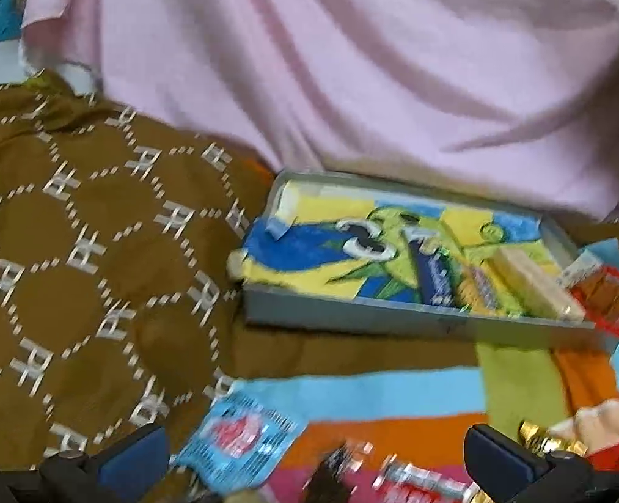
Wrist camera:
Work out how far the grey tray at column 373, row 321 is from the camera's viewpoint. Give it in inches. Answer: 14.0 in
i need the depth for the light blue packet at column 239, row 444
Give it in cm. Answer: 27.2 cm
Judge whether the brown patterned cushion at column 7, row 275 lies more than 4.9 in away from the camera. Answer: yes
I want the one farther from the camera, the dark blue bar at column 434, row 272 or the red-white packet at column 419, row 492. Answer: the dark blue bar
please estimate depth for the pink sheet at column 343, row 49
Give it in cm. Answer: 52.4 cm
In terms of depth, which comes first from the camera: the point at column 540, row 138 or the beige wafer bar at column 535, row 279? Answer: the beige wafer bar at column 535, row 279
